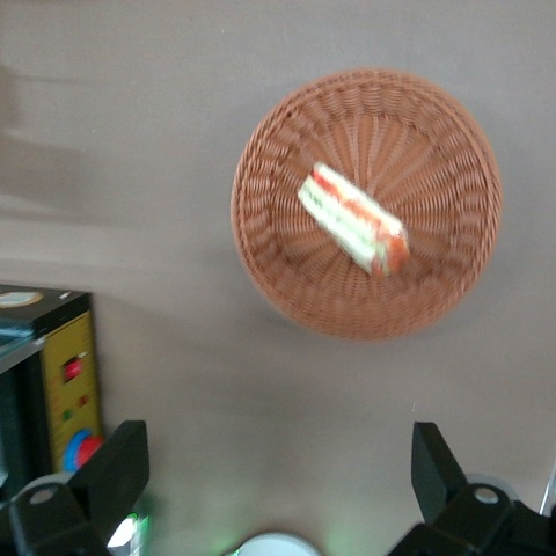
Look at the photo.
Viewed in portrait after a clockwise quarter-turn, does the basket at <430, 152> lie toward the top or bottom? bottom
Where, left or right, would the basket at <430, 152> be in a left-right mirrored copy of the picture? left
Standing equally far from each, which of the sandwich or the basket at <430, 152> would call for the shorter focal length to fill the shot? the basket
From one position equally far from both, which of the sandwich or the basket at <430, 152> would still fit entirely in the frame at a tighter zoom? the sandwich
